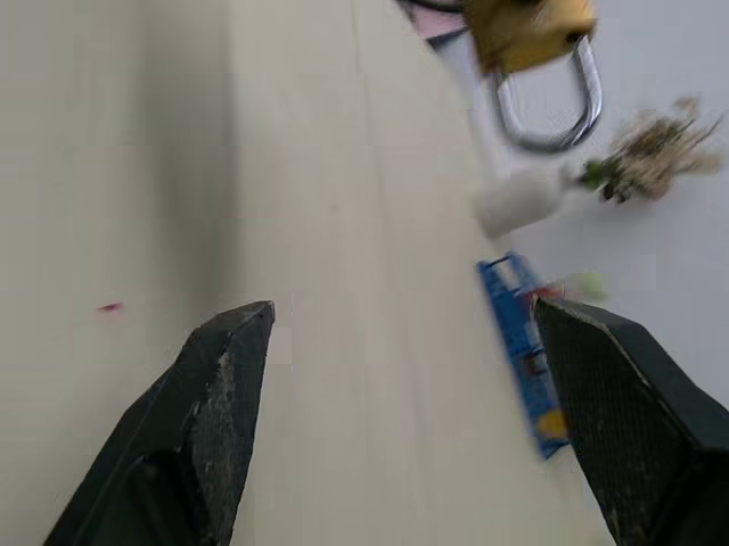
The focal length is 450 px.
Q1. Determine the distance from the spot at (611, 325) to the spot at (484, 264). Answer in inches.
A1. 20.8 inches

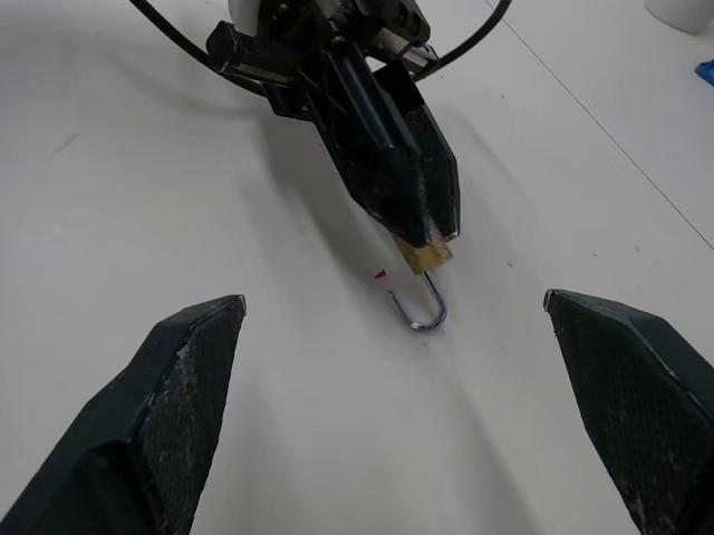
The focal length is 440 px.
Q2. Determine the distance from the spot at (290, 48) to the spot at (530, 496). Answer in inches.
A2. 7.2 inches

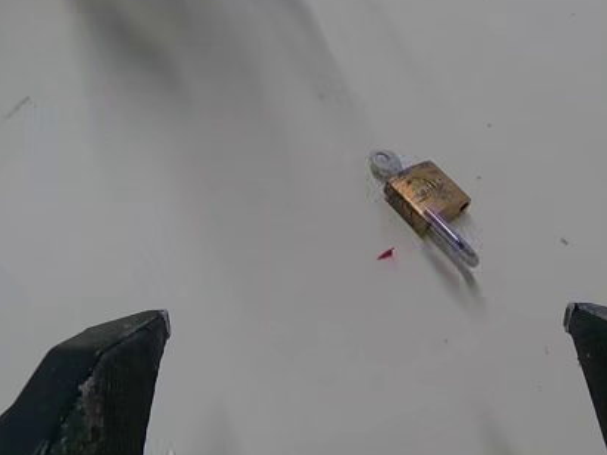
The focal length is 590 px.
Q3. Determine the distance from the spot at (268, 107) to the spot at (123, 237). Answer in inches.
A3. 3.3 inches

